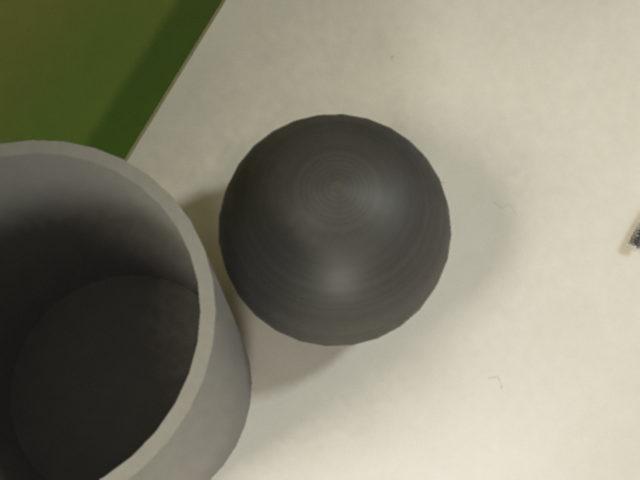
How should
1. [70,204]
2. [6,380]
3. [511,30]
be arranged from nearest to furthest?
[70,204], [6,380], [511,30]

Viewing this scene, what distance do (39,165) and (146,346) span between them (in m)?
0.093

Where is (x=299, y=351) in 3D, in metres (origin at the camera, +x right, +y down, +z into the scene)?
(-0.007, 0.035, 0.262)

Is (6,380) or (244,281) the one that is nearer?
(244,281)

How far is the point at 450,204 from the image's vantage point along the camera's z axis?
0.910ft

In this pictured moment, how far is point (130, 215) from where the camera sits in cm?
20.3

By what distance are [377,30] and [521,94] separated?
0.056 meters

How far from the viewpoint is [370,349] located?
0.262 metres

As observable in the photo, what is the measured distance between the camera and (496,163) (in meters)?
0.282

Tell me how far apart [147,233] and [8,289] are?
0.048 metres

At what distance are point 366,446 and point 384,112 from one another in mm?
113

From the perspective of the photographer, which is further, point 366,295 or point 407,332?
point 407,332

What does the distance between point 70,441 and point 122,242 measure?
0.066 m

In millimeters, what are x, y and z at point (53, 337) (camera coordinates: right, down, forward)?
(-83, 31, 258)

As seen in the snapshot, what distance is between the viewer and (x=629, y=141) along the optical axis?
28.5 centimetres

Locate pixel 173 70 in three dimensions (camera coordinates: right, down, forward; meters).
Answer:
(-0.071, -0.083, 0.402)

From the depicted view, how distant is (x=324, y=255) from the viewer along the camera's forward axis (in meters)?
0.206

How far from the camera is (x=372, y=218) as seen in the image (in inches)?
8.15

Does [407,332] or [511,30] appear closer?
[407,332]

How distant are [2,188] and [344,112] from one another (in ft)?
0.438

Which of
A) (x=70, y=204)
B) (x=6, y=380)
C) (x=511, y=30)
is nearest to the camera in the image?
(x=70, y=204)

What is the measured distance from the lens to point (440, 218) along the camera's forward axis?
22.1 cm

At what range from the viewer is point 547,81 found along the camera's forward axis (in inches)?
11.49
